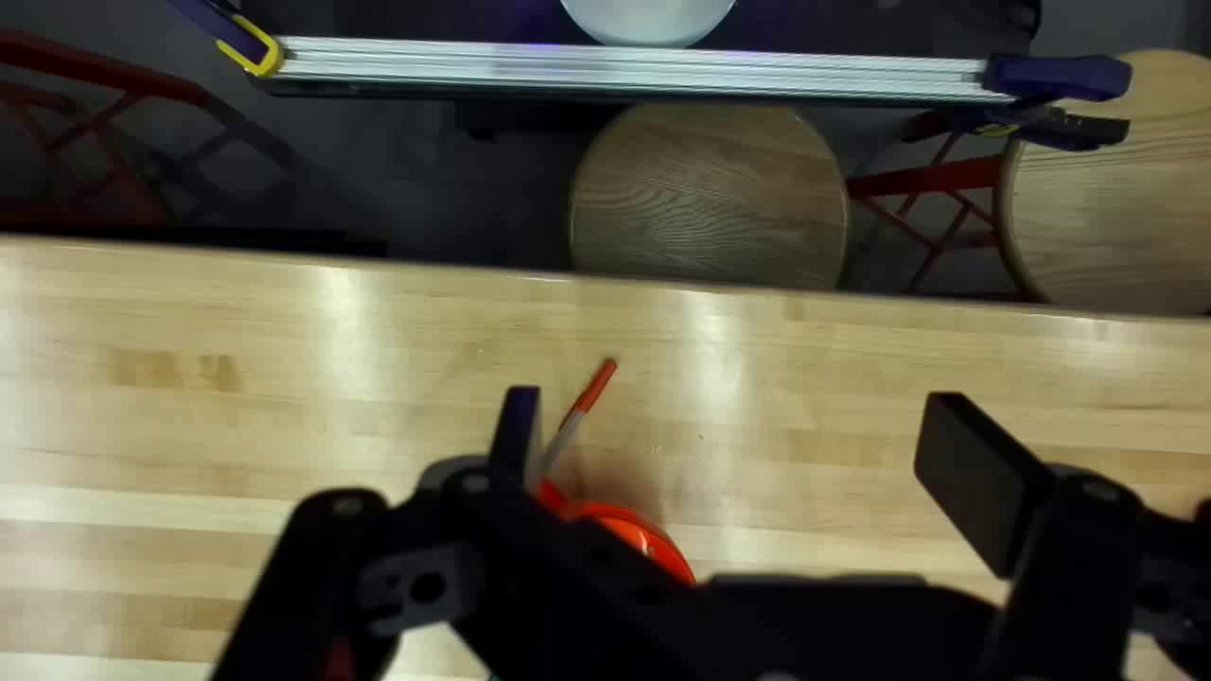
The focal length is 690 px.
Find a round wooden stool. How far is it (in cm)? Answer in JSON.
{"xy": [708, 192], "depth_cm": 80.6}
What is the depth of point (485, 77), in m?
0.498
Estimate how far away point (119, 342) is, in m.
0.501
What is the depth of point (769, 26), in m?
0.501
